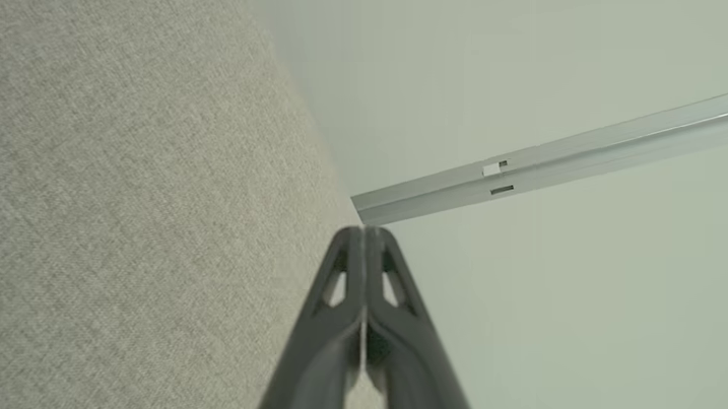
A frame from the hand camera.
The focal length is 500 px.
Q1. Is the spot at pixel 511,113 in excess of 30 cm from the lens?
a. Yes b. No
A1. a. Yes

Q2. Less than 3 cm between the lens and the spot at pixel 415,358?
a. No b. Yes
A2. a. No

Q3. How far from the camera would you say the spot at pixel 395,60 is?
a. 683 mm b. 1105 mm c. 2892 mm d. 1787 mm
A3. a. 683 mm

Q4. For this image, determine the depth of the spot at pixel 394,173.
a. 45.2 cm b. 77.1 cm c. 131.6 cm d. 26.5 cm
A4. b. 77.1 cm

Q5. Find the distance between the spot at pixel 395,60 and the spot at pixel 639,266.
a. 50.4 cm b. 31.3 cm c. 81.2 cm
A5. a. 50.4 cm

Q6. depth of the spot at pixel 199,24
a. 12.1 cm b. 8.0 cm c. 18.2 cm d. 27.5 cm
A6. d. 27.5 cm

